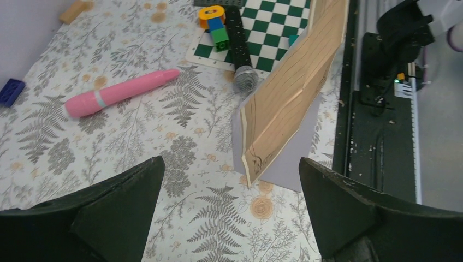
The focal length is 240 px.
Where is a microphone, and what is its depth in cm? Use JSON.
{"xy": [89, 102], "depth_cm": 46.2}
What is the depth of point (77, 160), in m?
0.456
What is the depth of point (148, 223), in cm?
12.7
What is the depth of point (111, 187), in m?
0.094
